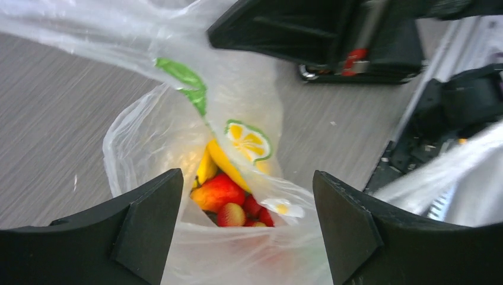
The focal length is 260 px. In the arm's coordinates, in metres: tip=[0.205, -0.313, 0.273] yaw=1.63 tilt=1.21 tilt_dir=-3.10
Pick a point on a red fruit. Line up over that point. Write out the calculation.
Red fruit: pixel (231, 216)
Where the gripper would land: (237, 208)
Gap right in the picture ≈ -0.009 m
Gap up in the picture ≈ -0.011 m
Picture right, in the arm's axes = (cos(yaw), sin(yaw)) = (cos(1.63), sin(1.63)) = (-0.059, 0.998)
Picture up, in the arm's axes = (-sin(yaw), cos(yaw)) = (-0.998, -0.059)
Move = gap right × picture right + gap up × picture up = -0.009 × (-0.059, 0.998) + (-0.011) × (-0.998, -0.059) = (0.012, -0.008) m
Goal = tip + move = (0.205, -0.313) + (0.012, -0.008) = (0.217, -0.321) m
Distance to move = √(0.012² + (-0.008)²) = 0.014 m
Lined up before moving (within 0.02 m)? 0.014 < 0.02, so yes
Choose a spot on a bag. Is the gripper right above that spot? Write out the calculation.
Bag: pixel (140, 35)
Where the gripper would land: (237, 208)
Gap right in the picture ≈ -0.056 m
Gap up in the picture ≈ 0.062 m
Picture right, in the arm's axes = (cos(yaw), sin(yaw)) = (cos(1.63), sin(1.63)) = (-0.059, 0.998)
Picture up, in the arm's axes = (-sin(yaw), cos(yaw)) = (-0.998, -0.059)
Move = gap right × picture right + gap up × picture up = -0.056 × (-0.059, 0.998) + 0.062 × (-0.998, -0.059) = (-0.059, -0.060) m
Goal = tip + move = (0.205, -0.313) + (-0.059, -0.060) = (0.146, -0.373) m
Distance to move = √((-0.059)² + (-0.060)²) = 0.084 m
Lined up (within 0.02 m)? 0.084 ≥ 0.02, so no
